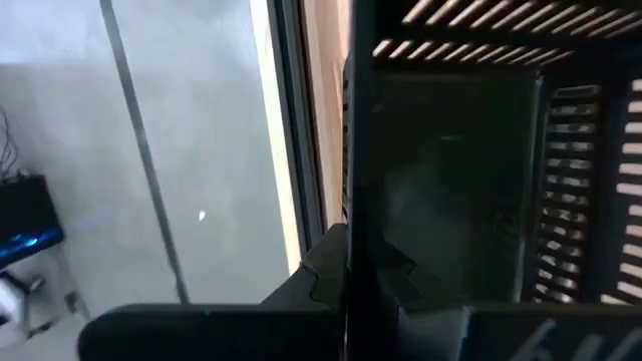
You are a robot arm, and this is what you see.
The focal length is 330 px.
(1) How much distance separates the camera from the spot at (x=90, y=190)? (Unit: metres)
Solution: 2.03m
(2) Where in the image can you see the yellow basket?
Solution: yellow basket not visible
(3) Estimate the real-world distance between the spot at (x=129, y=273) and the black basket at (x=471, y=170). (Unit: metres)
Solution: 2.48m
